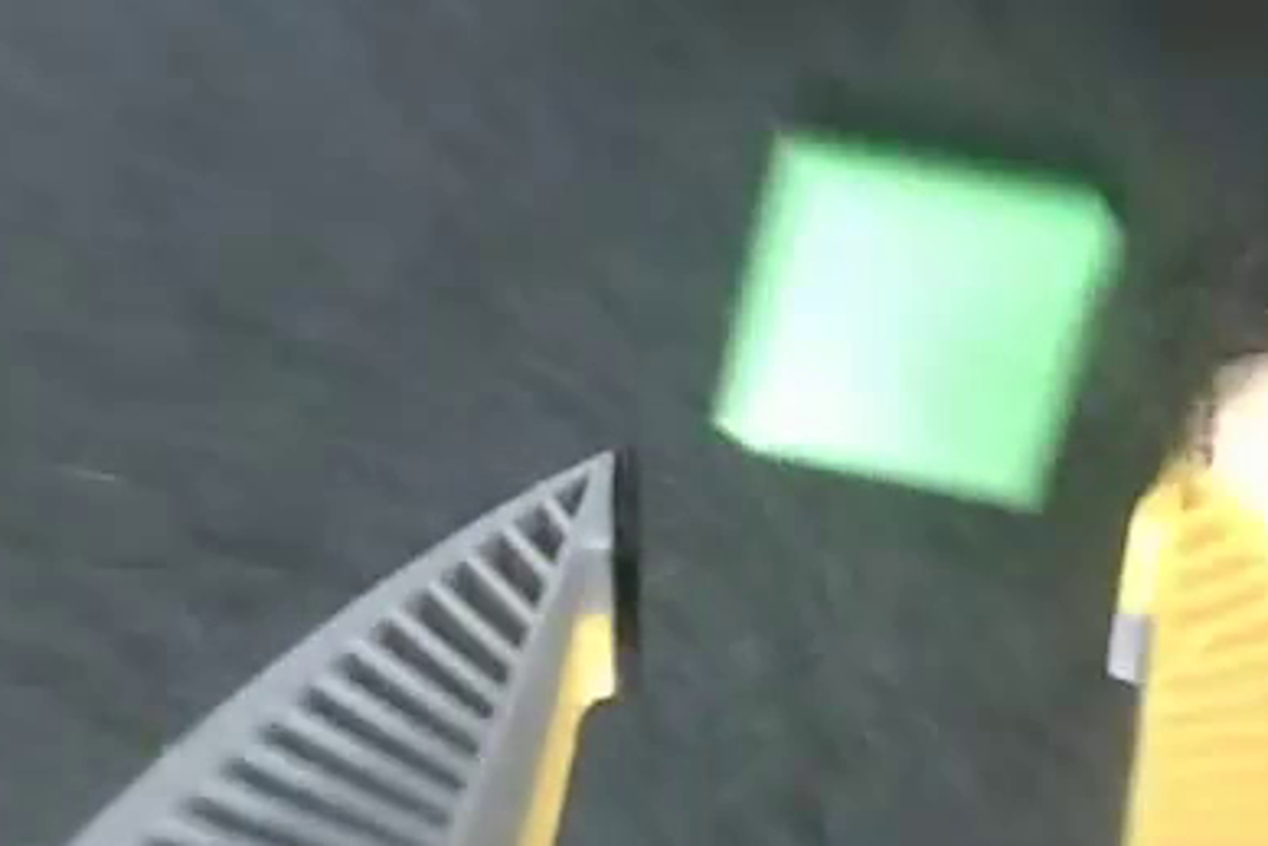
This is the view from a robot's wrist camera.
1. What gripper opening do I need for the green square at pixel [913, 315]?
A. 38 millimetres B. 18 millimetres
A.
